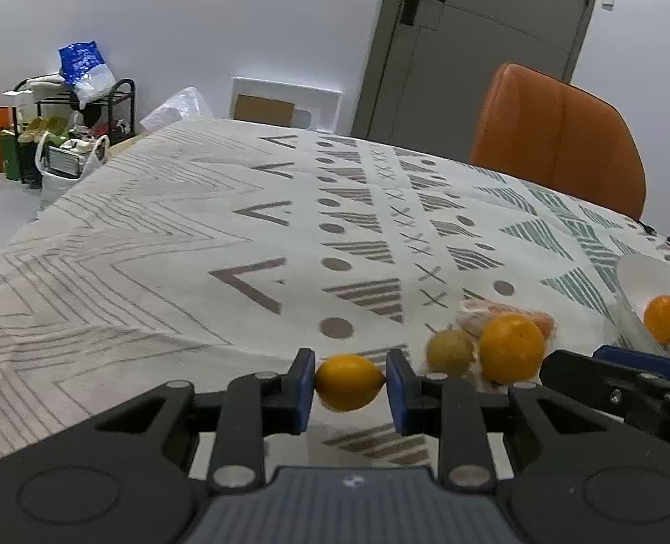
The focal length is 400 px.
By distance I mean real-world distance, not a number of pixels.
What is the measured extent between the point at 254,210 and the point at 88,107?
1.678 meters

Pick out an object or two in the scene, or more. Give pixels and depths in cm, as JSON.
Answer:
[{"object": "rack", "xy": [132, 102], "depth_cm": 152.1}, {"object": "small yellow lemon", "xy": [349, 381], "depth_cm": 12.9}, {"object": "bowl", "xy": [637, 274], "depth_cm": 28.7}, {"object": "orange chair", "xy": [556, 140], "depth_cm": 72.3}, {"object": "greenish-brown round fruit", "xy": [450, 352], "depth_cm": 19.5}]

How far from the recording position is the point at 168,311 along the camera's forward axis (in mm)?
200

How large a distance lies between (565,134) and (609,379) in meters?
0.791

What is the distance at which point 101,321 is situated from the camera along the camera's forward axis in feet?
0.600

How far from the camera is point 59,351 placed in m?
0.162

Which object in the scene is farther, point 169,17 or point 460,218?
point 169,17

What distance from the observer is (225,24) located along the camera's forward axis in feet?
4.520

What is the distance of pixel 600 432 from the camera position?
62 millimetres

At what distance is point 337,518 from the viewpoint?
5.1 cm

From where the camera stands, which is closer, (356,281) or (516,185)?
(356,281)

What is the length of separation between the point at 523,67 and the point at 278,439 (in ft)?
2.663

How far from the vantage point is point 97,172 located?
1.021ft

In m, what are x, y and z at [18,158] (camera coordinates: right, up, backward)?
(-1.576, 0.543, -1.465)

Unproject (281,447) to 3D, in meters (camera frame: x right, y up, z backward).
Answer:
(-0.023, -0.074, -0.157)

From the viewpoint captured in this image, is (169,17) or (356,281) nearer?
(356,281)

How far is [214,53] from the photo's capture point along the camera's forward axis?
57.16 inches

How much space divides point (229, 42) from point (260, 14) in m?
0.176
